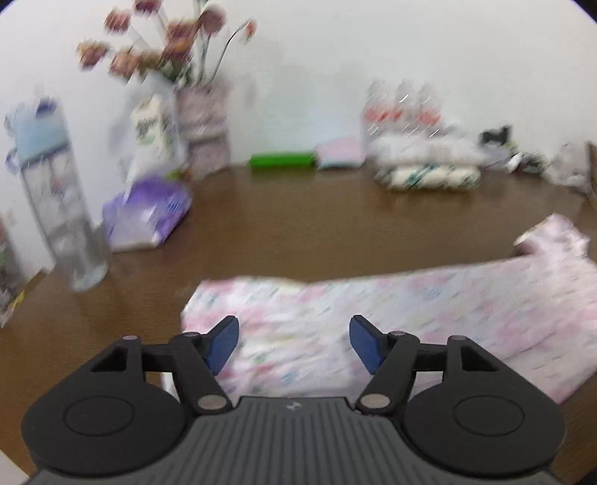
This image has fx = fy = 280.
How far into the scene is the surface at x=128, y=123, counting from the camera (m)?
0.687 m.
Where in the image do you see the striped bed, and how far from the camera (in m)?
This image doesn't seem to have a striped bed in it.
Determine whether the brown table located at x=299, y=231 is positioned at a distance of less than 0.5 m from the camera.
Yes.
What's the distance from my viewpoint to the surface at x=510, y=366 (m)?
0.147 m.
Estimate the real-world distance between the purple packet located at x=146, y=213 and the surface at x=231, y=146. (in m)
0.483 m.
